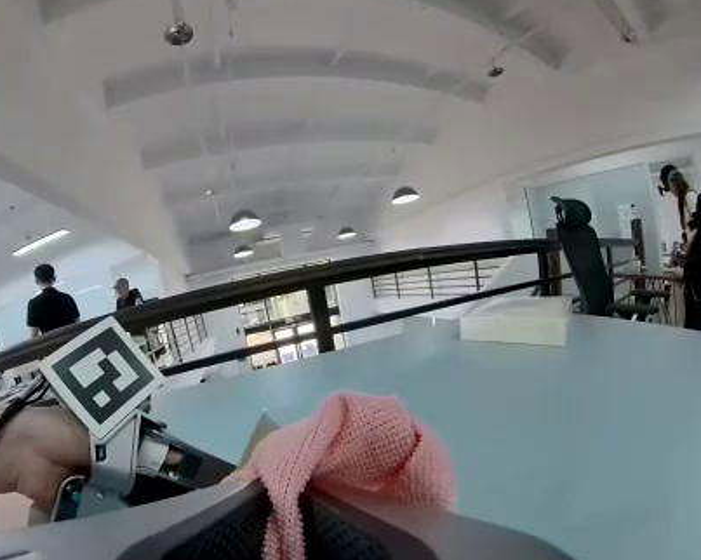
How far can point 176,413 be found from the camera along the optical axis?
0.446 metres

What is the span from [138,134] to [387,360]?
4.555m

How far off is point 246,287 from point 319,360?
13.61 inches

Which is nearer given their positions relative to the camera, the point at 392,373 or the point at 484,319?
the point at 392,373

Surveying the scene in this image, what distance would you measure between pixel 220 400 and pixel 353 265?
25.64 inches

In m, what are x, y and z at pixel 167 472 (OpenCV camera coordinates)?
(-0.135, 0.143, 0.132)

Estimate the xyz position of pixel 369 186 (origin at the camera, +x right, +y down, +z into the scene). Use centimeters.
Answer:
(53.4, -239.9, 705.1)

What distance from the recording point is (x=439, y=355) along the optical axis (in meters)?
0.598

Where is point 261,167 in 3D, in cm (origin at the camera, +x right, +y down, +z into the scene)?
(-165.1, -230.7, 508.2)

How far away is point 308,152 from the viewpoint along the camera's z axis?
16.700 ft

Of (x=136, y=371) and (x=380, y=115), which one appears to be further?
(x=380, y=115)

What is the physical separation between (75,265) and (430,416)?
254.88 inches

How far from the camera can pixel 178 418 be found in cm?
41.9

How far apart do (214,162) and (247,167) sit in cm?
67.5

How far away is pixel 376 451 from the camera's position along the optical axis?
0.293 feet

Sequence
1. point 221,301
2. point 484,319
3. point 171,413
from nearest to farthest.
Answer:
point 171,413, point 484,319, point 221,301

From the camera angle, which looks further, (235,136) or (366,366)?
(235,136)

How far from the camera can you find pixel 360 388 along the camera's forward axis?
18.70 inches

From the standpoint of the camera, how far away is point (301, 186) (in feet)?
20.100

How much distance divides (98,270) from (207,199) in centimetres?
279.8

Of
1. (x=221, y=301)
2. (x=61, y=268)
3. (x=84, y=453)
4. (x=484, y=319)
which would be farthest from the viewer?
(x=61, y=268)

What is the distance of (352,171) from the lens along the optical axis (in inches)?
245.47

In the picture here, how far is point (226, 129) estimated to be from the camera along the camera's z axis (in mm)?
3813
